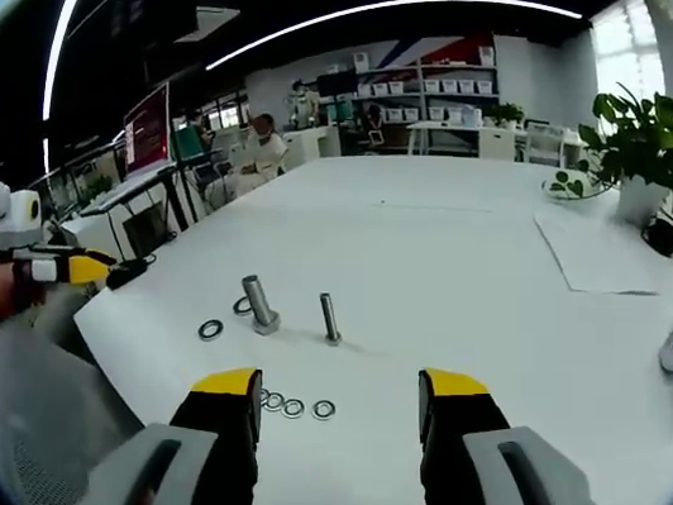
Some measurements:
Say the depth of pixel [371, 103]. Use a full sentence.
Relative to the camera, pixel [371, 103] sits at a depth of 449.2 cm.
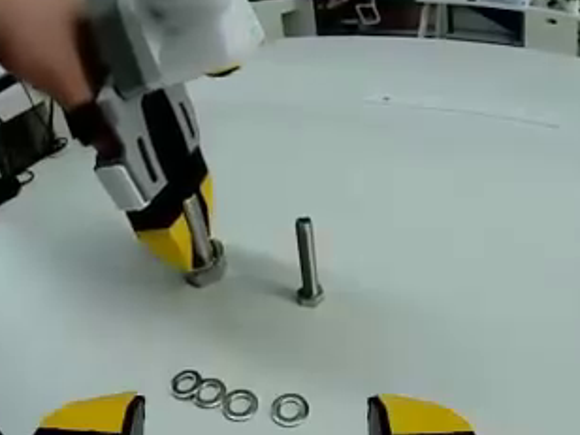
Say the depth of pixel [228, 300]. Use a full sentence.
Relative to the camera, pixel [228, 300] sits at a depth of 26.4 cm.
